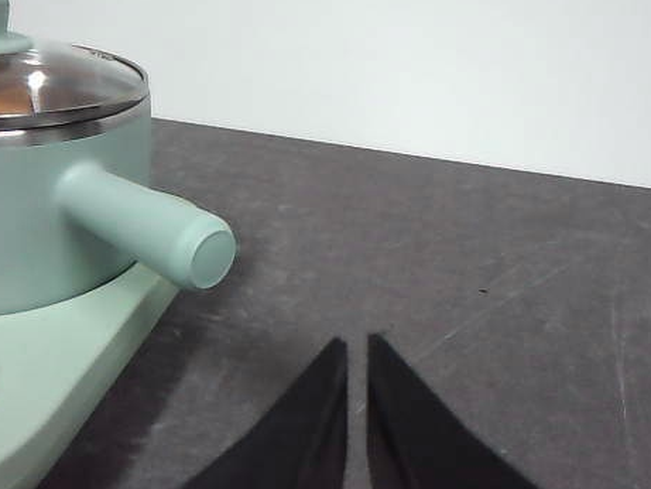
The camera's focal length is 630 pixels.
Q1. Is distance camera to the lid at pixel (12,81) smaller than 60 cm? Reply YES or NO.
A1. YES.

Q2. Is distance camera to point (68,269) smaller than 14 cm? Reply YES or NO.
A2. NO.

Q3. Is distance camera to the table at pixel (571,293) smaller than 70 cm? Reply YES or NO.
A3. YES.

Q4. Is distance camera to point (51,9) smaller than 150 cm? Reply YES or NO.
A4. YES.

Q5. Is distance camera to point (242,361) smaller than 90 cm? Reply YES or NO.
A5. YES.

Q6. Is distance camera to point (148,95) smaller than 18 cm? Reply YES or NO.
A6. NO.

